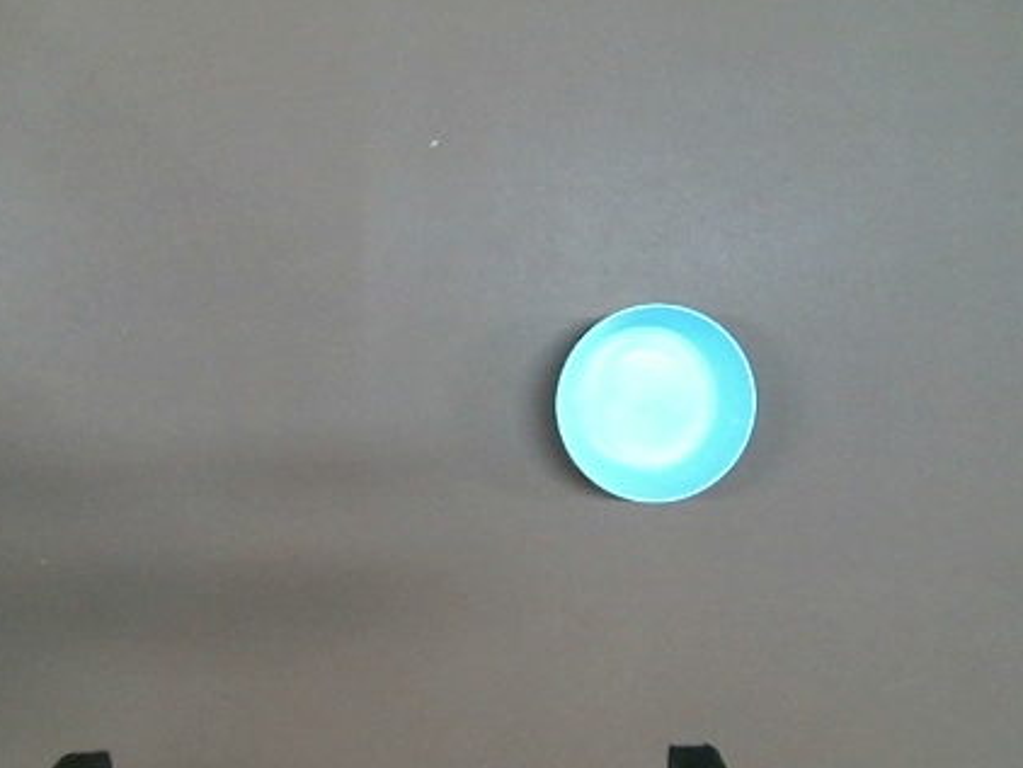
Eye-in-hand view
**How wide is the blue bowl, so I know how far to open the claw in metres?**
0.123

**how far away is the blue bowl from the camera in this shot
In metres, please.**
0.604

